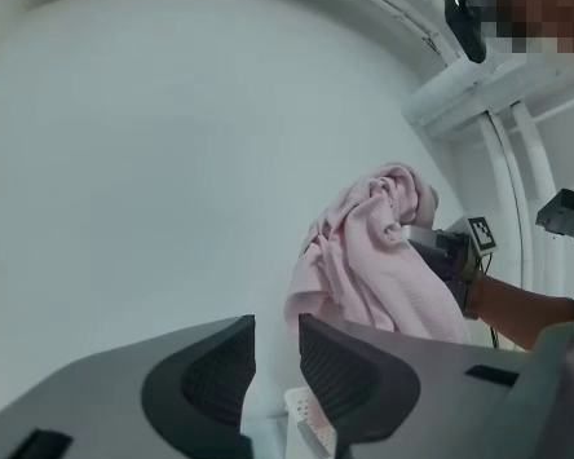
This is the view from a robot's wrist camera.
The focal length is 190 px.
Input: Please report the distance between the lens and the point at (164, 74). Give it in cm.
Output: about 46.6 cm
Input: Give me the depth of the point at (314, 47). Give it in cm.
Output: about 72.0 cm
Input: From the camera, how far is the point at (432, 245), in cm?
Output: about 21.9 cm
